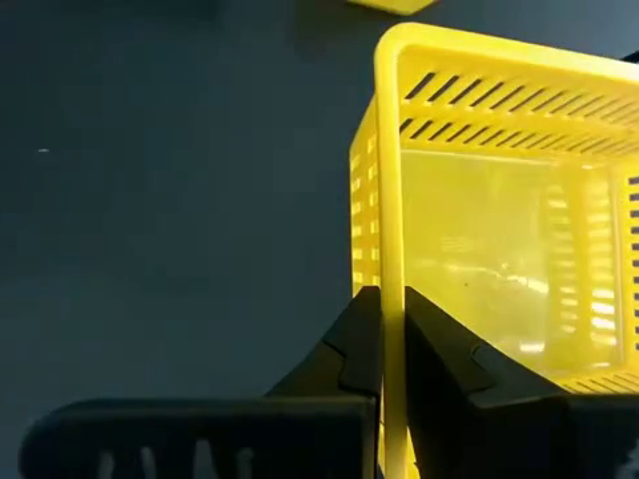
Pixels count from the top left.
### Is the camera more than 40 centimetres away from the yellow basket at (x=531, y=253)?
no

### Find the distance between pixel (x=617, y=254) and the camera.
roughly 20.1 centimetres

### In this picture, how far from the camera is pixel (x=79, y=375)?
roughly 27.8 centimetres

